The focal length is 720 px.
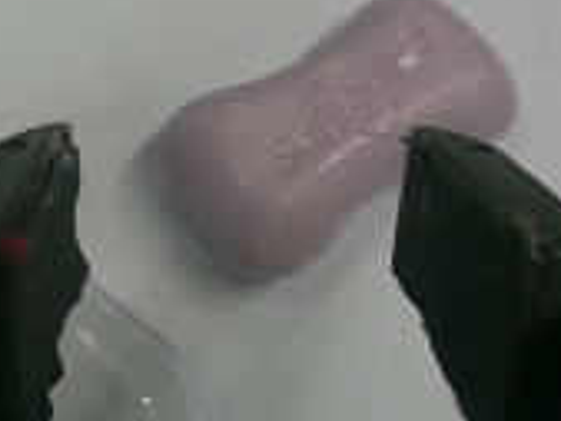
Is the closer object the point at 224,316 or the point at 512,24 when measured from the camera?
the point at 224,316

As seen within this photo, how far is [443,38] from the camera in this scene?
0.614ft

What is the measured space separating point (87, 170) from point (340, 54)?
0.073 metres

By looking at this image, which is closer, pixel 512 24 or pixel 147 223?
pixel 147 223

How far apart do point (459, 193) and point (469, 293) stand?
12 mm

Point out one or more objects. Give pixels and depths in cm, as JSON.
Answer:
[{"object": "pale purple soap bar", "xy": [336, 127], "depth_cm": 17.3}]

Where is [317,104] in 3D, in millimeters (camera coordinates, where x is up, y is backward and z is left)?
(26, -174, -8)

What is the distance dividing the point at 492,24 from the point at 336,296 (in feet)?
0.333

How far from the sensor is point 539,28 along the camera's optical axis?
0.230m

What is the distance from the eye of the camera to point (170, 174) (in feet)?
0.568

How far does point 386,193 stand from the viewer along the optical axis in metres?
0.202

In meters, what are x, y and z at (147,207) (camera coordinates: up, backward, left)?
(0.001, -0.190, 0.036)

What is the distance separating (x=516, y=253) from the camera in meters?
0.079

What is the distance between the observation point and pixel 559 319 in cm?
7.8

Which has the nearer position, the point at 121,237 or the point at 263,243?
the point at 263,243

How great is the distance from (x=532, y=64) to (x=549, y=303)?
16.3 cm

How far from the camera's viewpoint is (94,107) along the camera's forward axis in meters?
0.198

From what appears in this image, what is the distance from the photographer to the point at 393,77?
0.180 meters
